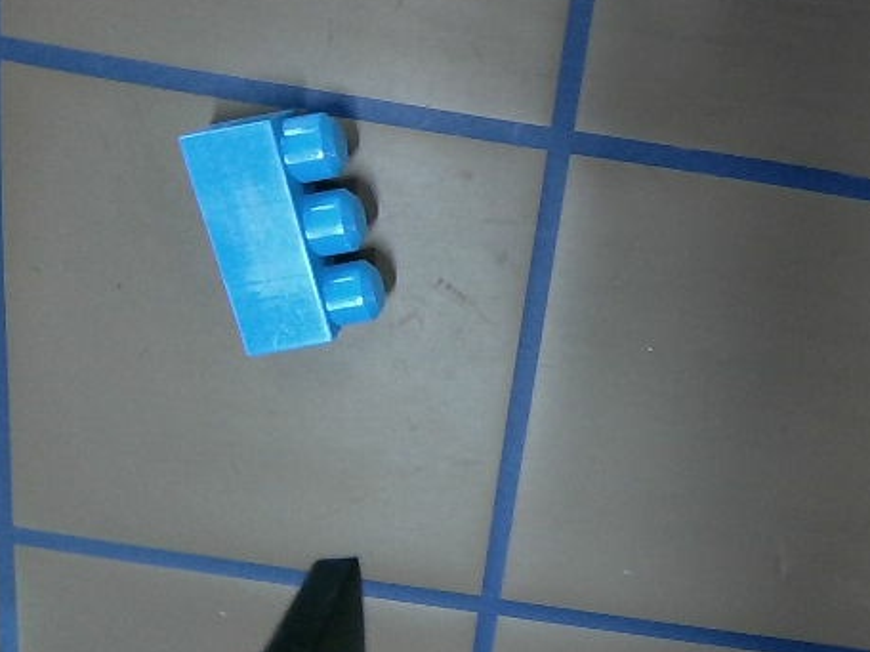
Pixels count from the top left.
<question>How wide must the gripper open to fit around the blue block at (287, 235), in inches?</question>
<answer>Something like 2.5 in.</answer>
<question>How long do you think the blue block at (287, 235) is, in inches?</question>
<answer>That's around 3.8 in.</answer>
